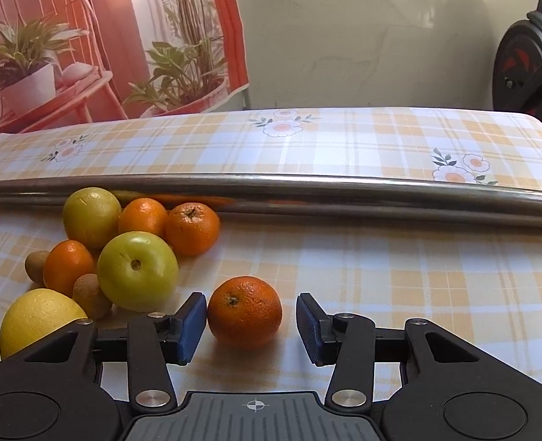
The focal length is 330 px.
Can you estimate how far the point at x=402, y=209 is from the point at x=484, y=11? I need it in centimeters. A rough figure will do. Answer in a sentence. Measured point to point, the point at x=484, y=11 and the point at x=402, y=209 are 129 centimeters apart.
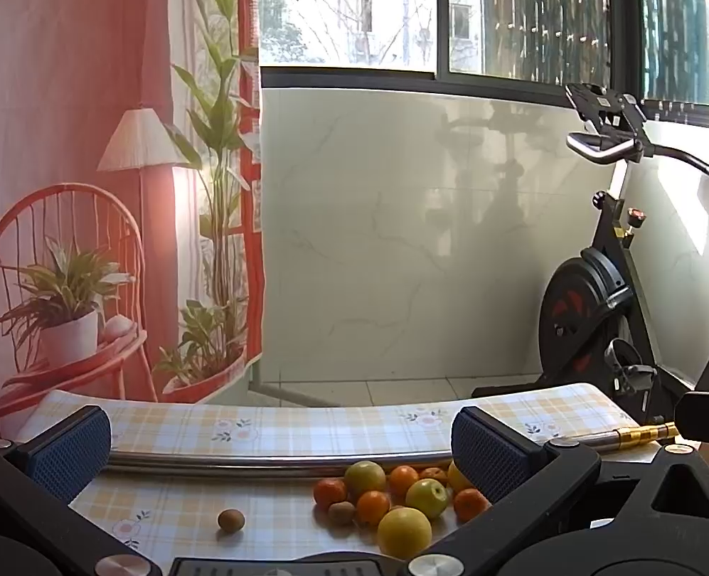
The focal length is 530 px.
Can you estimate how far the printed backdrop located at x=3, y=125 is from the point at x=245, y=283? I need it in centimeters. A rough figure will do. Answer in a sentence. Measured point to point, the point at x=245, y=283 and the printed backdrop located at x=3, y=125 are 85 centimeters apart.
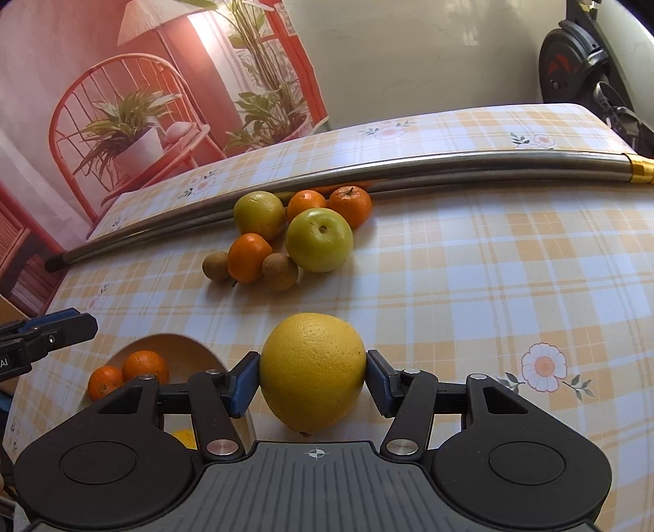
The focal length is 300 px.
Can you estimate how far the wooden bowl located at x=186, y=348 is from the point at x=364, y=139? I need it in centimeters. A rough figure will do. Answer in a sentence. Measured point to point, the point at x=364, y=139 and the wooden bowl located at x=186, y=348 are 30 centimeters apart.
